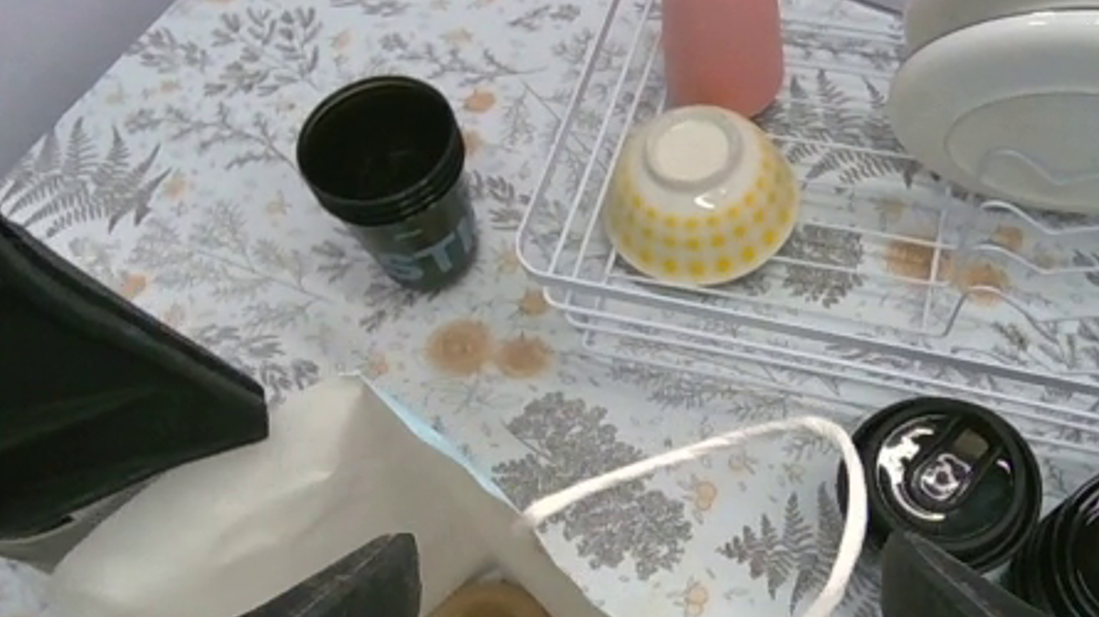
Query: For a person standing where the camera is and facing the same way, which hand, right or left, is nearer to the pink cup?
1. right
2. left
Result: 1. right
Query: Splitting the image down the middle, would the right piece hold less or more of the pink cup than the left piece?
1. less
2. more
Result: 2. more
